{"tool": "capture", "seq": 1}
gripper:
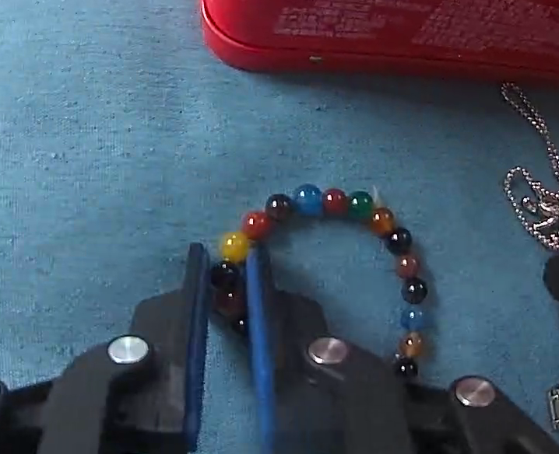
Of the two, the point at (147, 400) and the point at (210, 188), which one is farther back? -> the point at (210, 188)
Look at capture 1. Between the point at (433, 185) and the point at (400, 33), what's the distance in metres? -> 0.049 m
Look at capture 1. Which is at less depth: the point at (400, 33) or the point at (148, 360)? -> the point at (148, 360)
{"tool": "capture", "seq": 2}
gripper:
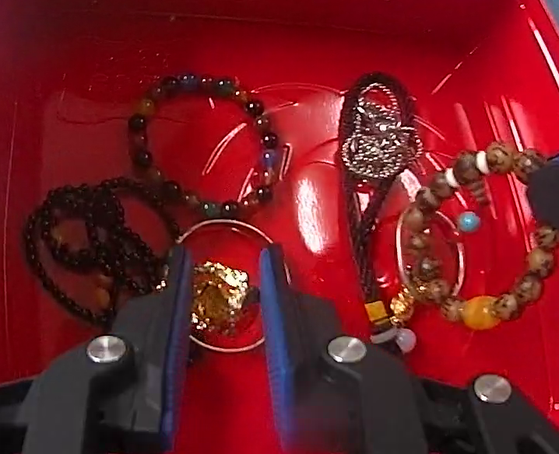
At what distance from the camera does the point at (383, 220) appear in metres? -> 0.209 m
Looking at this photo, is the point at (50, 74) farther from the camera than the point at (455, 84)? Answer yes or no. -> no
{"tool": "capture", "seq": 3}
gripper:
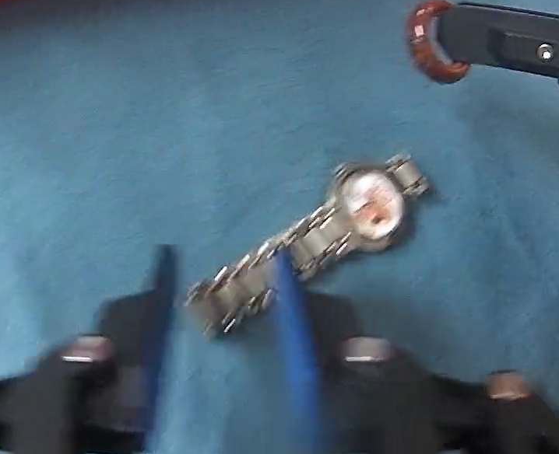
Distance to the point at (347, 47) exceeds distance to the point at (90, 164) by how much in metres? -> 0.047 m
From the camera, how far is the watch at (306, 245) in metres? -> 0.157 m
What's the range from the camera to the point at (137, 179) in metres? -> 0.146 m
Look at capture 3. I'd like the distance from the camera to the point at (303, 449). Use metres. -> 0.144 m
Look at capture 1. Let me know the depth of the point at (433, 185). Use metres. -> 0.148 m
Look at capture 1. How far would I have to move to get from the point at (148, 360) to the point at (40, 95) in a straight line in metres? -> 0.088 m
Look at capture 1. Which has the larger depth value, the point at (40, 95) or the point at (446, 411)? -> the point at (40, 95)
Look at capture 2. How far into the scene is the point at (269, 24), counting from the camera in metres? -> 0.215 m
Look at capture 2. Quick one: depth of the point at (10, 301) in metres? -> 0.143 m
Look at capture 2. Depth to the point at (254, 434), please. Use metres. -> 0.165 m
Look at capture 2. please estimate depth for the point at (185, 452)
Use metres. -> 0.155 m
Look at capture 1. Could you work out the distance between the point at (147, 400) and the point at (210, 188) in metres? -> 0.069 m
